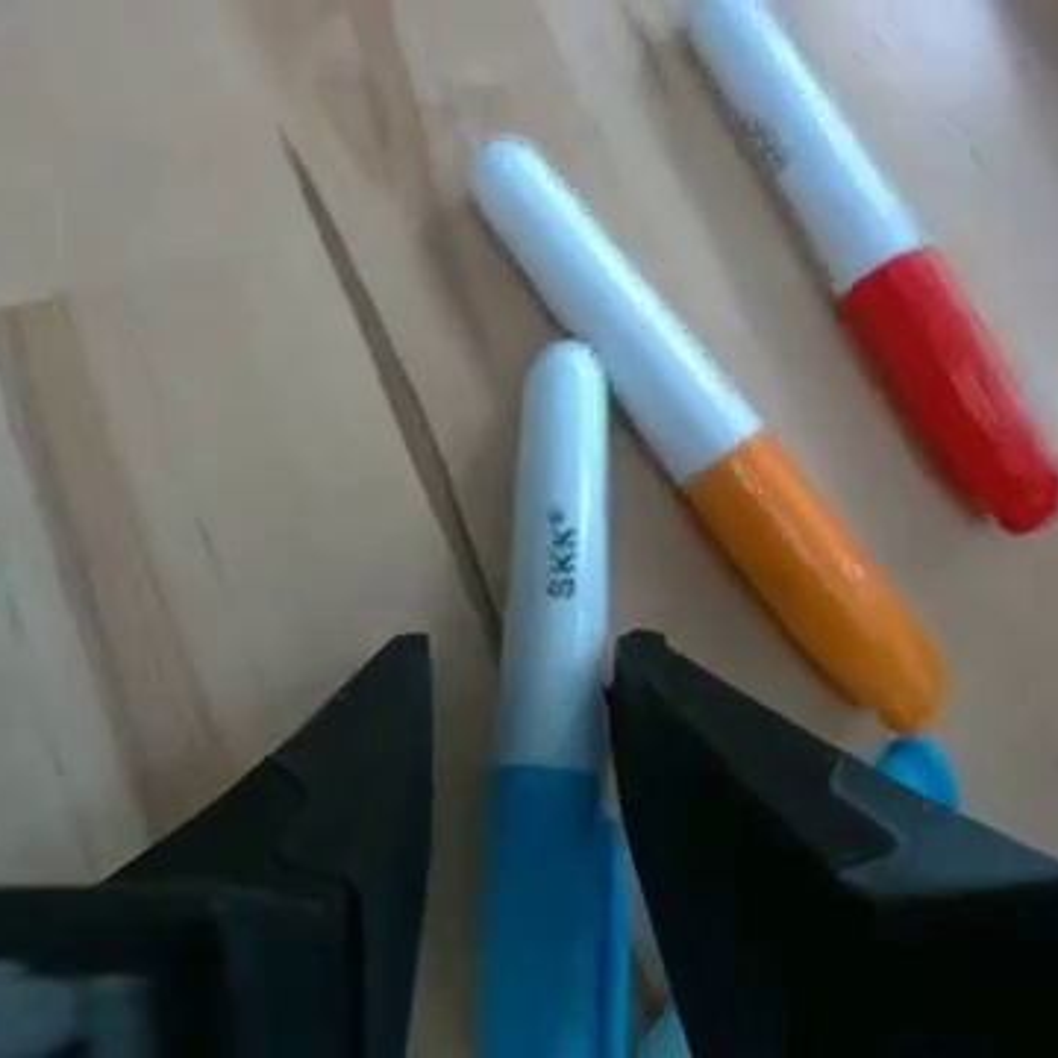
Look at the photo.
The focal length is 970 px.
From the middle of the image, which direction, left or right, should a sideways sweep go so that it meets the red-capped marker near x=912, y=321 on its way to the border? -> Right.
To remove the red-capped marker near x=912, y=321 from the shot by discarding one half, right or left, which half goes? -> Right.
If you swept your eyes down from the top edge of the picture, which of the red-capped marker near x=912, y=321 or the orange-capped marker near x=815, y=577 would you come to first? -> The red-capped marker.
